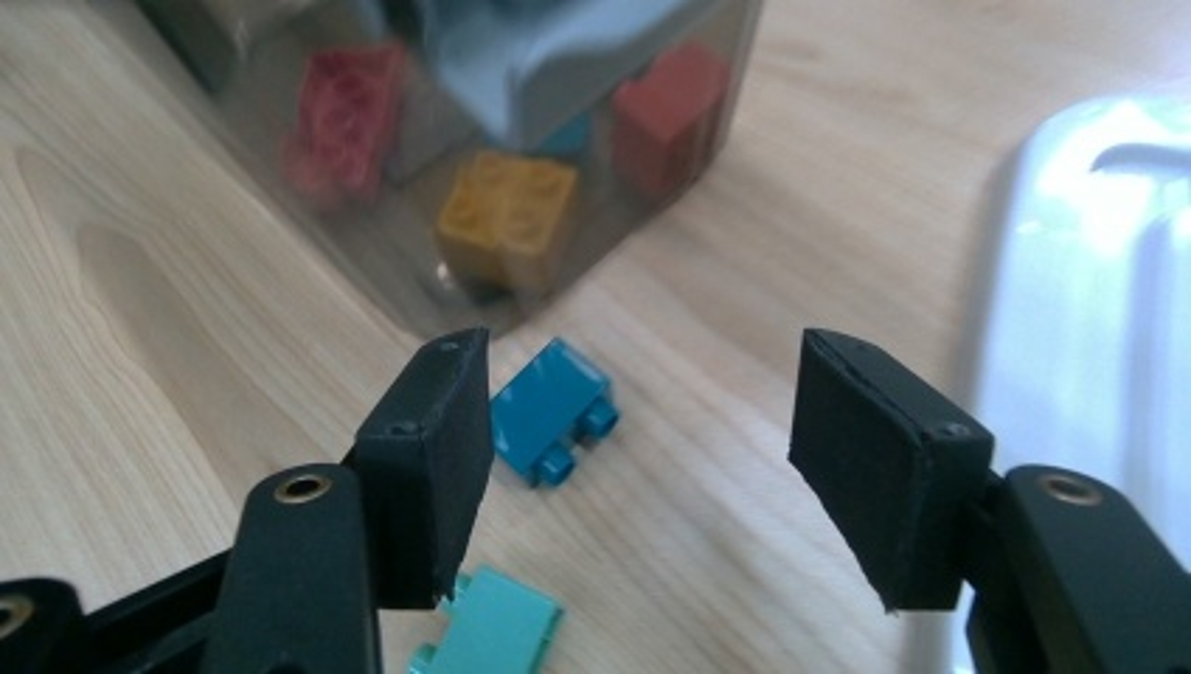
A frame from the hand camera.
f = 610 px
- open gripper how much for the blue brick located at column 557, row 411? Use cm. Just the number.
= 2.1
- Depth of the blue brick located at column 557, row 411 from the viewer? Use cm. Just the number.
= 14.7
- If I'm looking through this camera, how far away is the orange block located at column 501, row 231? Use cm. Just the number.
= 13.5
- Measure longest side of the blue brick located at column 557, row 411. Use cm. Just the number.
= 3.1
